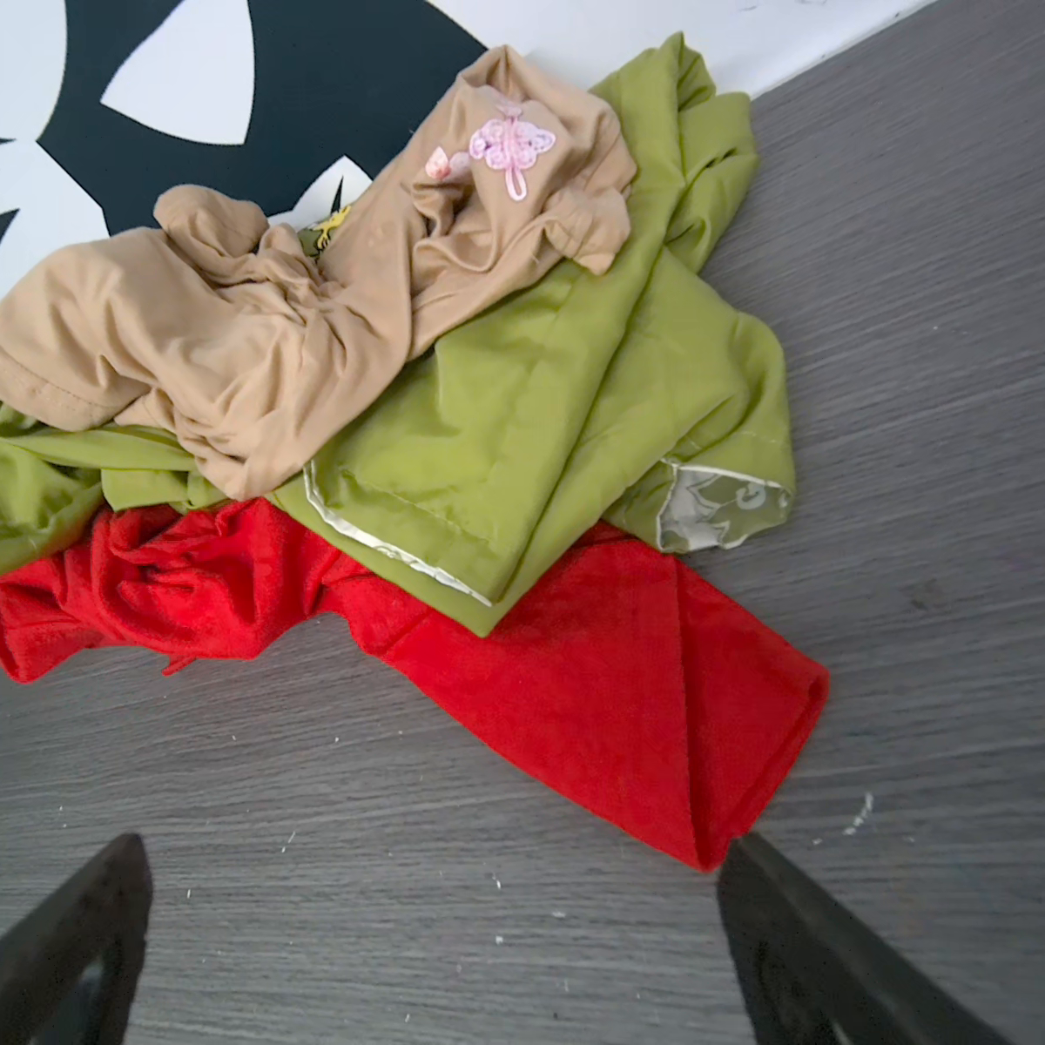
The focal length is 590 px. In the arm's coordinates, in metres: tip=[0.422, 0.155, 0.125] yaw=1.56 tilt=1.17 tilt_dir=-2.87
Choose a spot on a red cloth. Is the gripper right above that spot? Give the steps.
Red cloth: pixel (630, 687)
Where the gripper would land: (643, 909)
Offset right in the image: about 0.011 m, after correcting for the viewing angle (in raw pixels, the point is left of the landing spot)
Offset up in the image: about 0.055 m
Image right, in the arm's axes = (cos(yaw), sin(yaw)) = (cos(1.56), sin(1.56)) = (0.011, 1.000)
Image up, in the arm's axes = (-sin(yaw), cos(yaw)) = (-1.000, 0.011)
Move = offset right * image right + offset up * image up = 0.011 * (0.011, 1.000) + 0.055 * (-1.000, 0.011) = (-0.055, 0.012) m
Goal = tip + move = (0.422, 0.155) + (-0.055, 0.012) = (0.367, 0.167) m
Length of the move = sqrt((-0.055)^2 + 0.012^2) = 0.056 m
Lined up (within 0.02 m)? 0.056 >= 0.02, so no
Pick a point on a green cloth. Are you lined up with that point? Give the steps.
Green cloth: pixel (602, 401)
Where the gripper would land: (643, 909)
Offset right in the image: about 0.027 m, after correcting for the viewing angle (in raw pixels, the point is left of the landing spot)
Offset up in the image: about 0.141 m
Image right, in the arm's axes = (cos(yaw), sin(yaw)) = (cos(1.56), sin(1.56)) = (0.011, 1.000)
Image up, in the arm's axes = (-sin(yaw), cos(yaw)) = (-1.000, 0.011)
Move = offset right * image right + offset up * image up = 0.027 * (0.011, 1.000) + 0.141 * (-1.000, 0.011) = (-0.141, 0.029) m
Goal = tip + move = (0.422, 0.155) + (-0.141, 0.029) = (0.281, 0.184) m
Length of the move = sqrt((-0.141)^2 + 0.029^2) = 0.144 m
Lined up (within 0.02 m)? 0.144 >= 0.02, so no
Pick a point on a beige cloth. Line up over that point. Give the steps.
Beige cloth: pixel (184, 324)
Where the gripper would land: (643, 909)
Offset right in the image: about -0.125 m
Offset up in the image: about 0.206 m
Image right, in the arm's axes = (cos(yaw), sin(yaw)) = (cos(1.56), sin(1.56)) = (0.011, 1.000)
Image up, in the arm's axes = (-sin(yaw), cos(yaw)) = (-1.000, 0.011)
Move = offset right * image right + offset up * image up = -0.125 * (0.011, 1.000) + 0.206 * (-1.000, 0.011) = (-0.207, -0.123) m
Goal = tip + move = (0.422, 0.155) + (-0.207, -0.123) = (0.215, 0.032) m
Length of the move = sqrt((-0.207)^2 + (-0.123)^2) = 0.241 m
Already lined up (within 0.02 m)? 0.241 >= 0.02, so no
